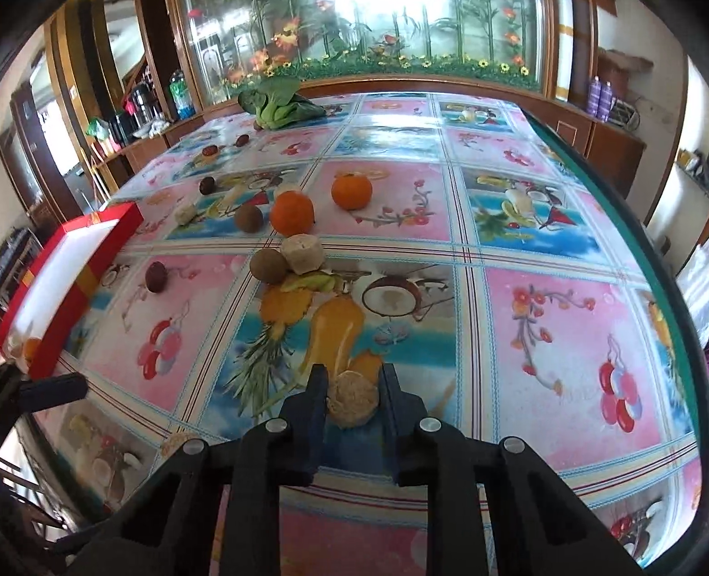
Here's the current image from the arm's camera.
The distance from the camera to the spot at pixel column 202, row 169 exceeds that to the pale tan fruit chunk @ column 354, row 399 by 10 inches.
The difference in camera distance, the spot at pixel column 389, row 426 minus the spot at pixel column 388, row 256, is -4 inches.
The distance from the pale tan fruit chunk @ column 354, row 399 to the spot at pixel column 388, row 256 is 4 inches.
